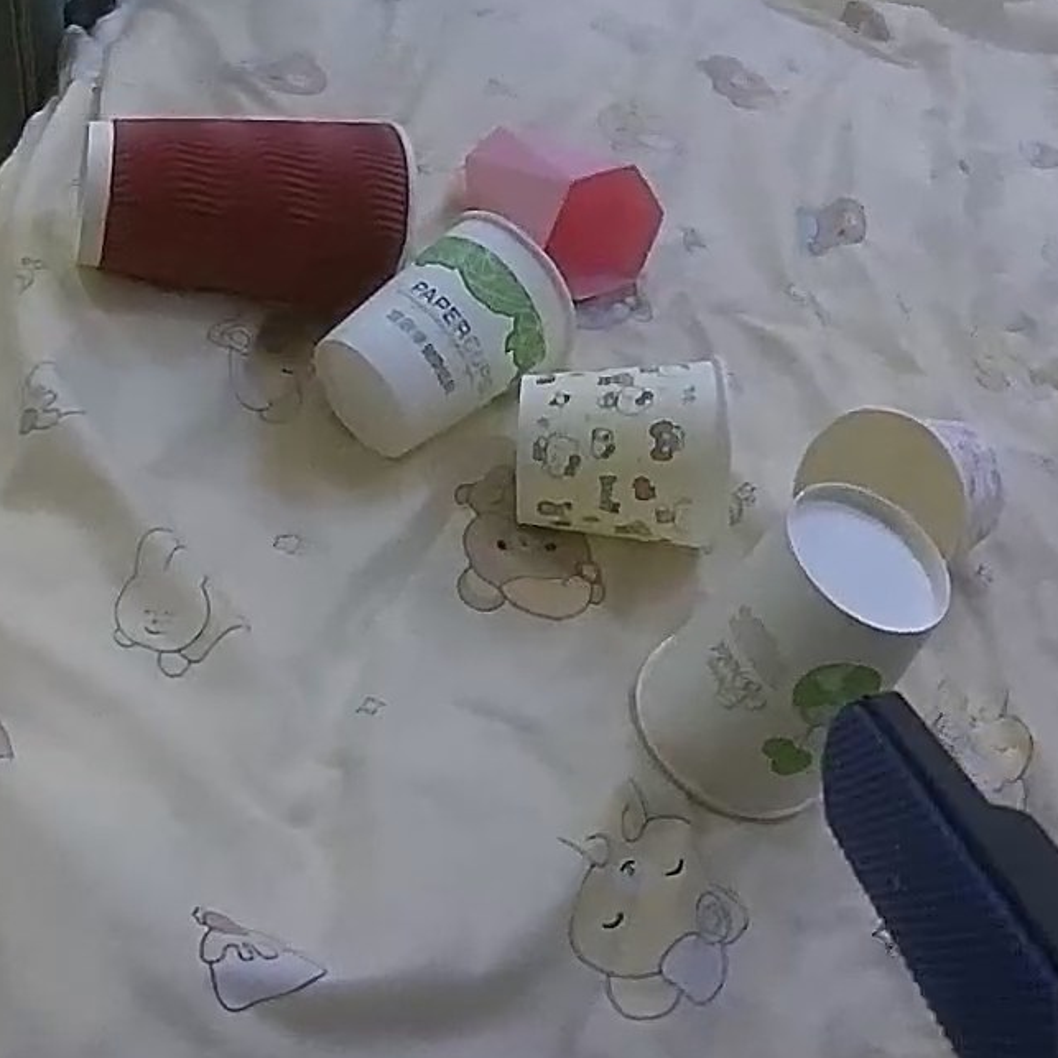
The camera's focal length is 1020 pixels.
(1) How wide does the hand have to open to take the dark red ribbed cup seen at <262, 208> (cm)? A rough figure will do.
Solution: 7cm
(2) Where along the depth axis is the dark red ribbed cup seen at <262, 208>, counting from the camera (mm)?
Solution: 384mm
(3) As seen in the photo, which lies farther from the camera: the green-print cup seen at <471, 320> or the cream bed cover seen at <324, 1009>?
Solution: The green-print cup
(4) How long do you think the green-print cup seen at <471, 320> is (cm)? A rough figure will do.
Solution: 10cm
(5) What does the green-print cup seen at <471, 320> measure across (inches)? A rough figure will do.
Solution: 2in
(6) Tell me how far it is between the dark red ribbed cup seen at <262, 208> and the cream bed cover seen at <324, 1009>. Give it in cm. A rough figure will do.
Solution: 29cm
